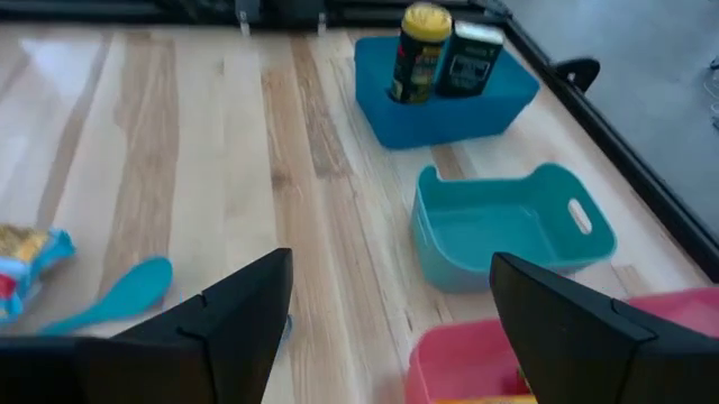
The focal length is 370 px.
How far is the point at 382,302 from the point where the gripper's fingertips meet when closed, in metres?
0.194

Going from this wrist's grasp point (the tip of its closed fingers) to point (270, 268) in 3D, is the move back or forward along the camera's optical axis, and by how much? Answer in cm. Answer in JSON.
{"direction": "back", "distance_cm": 1.9}

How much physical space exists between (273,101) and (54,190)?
22.6 cm

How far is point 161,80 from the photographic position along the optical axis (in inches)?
16.57

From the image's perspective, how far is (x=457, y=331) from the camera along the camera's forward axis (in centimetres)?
22.3

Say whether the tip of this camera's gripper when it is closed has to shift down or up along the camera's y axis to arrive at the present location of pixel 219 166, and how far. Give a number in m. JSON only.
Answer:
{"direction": "up", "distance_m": 0.054}

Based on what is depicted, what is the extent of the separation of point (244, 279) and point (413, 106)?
0.999 ft

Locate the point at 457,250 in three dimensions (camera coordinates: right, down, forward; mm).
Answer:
(89, 44, 332)

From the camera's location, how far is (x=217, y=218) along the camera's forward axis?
320 mm

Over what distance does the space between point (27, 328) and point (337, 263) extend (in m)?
0.219

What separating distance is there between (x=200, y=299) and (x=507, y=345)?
0.253m

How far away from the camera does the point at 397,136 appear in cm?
38.4

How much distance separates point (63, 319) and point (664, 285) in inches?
19.71

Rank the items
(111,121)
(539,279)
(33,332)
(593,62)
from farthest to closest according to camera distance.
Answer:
(593,62), (111,121), (33,332), (539,279)

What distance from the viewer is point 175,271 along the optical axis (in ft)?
0.936

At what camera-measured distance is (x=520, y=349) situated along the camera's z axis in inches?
3.57

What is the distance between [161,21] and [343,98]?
0.895 ft

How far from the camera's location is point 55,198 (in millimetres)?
309

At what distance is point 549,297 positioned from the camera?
0.258ft

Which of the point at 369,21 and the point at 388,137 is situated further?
the point at 369,21

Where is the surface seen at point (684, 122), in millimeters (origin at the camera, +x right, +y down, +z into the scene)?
(1943, -480, 2164)

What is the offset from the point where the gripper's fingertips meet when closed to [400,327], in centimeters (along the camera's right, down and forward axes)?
(2.1, 7.8, 17.4)

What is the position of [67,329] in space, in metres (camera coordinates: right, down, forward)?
(-0.199, 0.086, 0.247)

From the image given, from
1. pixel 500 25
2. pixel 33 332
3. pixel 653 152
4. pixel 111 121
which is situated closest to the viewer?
pixel 33 332

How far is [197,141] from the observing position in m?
0.371

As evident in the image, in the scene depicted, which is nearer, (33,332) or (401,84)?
(33,332)

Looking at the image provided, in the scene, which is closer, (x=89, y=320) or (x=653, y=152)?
(x=89, y=320)
